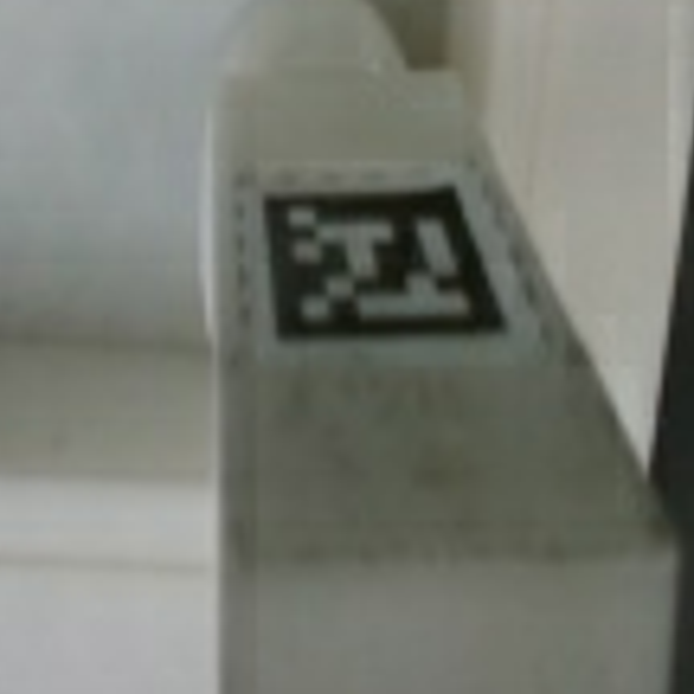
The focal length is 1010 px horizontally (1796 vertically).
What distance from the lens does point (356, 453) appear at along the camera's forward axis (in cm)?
7.6

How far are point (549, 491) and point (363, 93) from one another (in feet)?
0.18

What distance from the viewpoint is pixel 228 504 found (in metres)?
0.07

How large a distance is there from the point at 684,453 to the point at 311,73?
88mm

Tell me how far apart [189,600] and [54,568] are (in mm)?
19

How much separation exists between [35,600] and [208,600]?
24 mm

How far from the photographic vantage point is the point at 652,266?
14.0 centimetres

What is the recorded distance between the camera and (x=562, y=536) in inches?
2.79

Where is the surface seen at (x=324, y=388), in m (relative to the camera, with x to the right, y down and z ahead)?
(-0.002, 0.002, 0.082)

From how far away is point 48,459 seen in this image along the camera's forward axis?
0.14m

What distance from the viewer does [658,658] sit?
0.239 ft

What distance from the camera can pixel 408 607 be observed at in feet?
0.23

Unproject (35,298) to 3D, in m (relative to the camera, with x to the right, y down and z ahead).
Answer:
(-0.049, -0.004, 0.155)

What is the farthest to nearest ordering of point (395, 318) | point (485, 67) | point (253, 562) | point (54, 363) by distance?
point (54, 363) > point (485, 67) > point (395, 318) > point (253, 562)

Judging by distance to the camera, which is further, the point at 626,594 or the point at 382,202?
the point at 382,202

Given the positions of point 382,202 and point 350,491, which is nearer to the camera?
point 350,491

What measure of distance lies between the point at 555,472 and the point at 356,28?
0.07 metres

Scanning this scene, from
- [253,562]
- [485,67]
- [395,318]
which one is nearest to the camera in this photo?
[253,562]

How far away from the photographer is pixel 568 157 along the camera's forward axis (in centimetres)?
13.5

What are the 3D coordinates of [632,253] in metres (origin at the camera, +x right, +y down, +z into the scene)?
(0.038, -0.007, 0.139)

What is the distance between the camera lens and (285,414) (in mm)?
79

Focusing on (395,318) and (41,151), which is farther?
(41,151)
